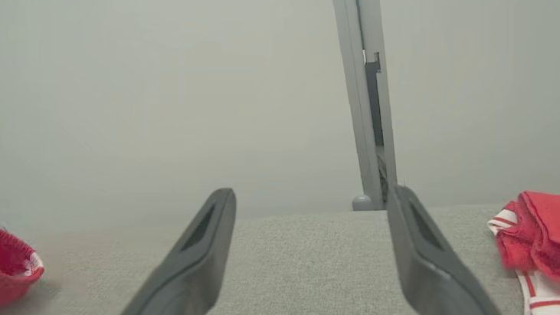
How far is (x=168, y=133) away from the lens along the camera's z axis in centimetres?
77.2

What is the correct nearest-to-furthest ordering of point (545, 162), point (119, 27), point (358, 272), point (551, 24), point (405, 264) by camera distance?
point (405, 264), point (358, 272), point (551, 24), point (545, 162), point (119, 27)

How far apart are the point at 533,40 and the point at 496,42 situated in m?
0.054

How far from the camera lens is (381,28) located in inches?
23.77

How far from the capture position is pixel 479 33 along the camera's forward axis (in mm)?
566

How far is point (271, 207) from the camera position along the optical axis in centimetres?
77.6

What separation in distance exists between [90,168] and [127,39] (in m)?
0.311

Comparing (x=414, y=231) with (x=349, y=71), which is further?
(x=349, y=71)

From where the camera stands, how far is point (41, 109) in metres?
0.828

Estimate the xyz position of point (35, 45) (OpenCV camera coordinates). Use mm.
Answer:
(-479, -219, 771)

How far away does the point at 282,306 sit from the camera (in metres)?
0.296

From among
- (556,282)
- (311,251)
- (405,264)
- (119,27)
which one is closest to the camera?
(405,264)

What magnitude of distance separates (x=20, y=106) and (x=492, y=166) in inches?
37.71

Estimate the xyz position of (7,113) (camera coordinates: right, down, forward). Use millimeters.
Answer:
(-594, -97, 856)

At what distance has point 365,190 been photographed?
717 millimetres

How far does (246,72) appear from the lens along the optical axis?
68.3cm

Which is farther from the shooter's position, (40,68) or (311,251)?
(40,68)

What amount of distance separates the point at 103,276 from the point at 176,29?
450 mm

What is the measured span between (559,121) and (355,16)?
374 mm

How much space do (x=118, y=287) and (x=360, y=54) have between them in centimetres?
48.7

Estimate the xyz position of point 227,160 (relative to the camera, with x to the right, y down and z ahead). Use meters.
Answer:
(-0.105, 0.006, 0.760)

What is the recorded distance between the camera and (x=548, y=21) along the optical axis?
0.534m

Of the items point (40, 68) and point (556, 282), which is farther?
point (40, 68)
